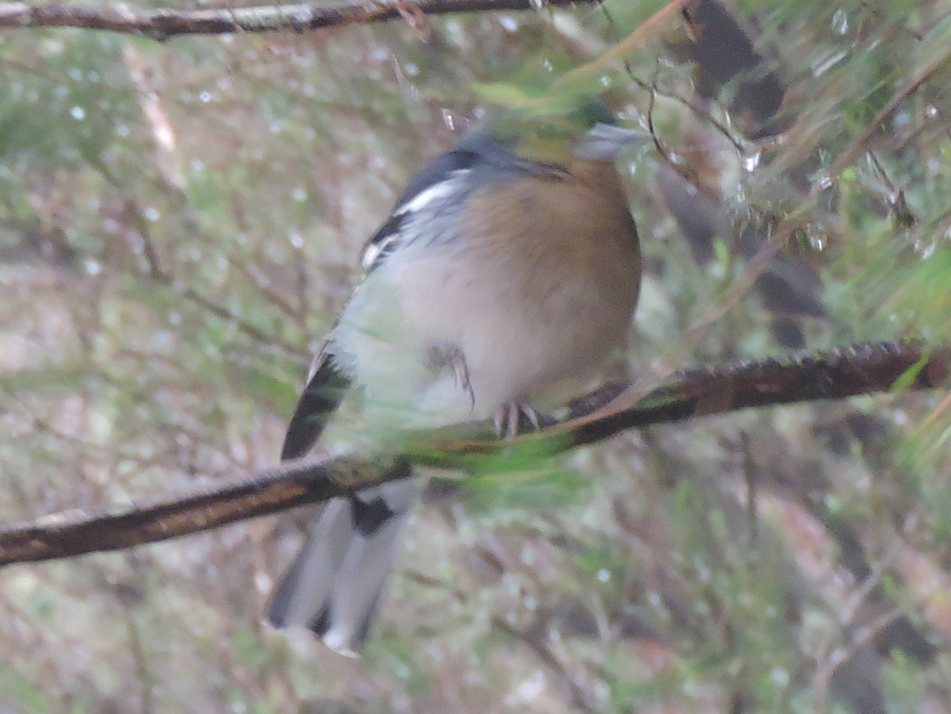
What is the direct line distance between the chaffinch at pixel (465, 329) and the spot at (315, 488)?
90 millimetres
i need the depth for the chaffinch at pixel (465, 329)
350 millimetres
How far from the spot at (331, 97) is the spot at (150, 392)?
103 millimetres
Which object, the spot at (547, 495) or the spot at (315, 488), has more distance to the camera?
the spot at (315, 488)
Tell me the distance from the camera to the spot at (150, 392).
466 millimetres
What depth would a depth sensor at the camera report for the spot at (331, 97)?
458 millimetres
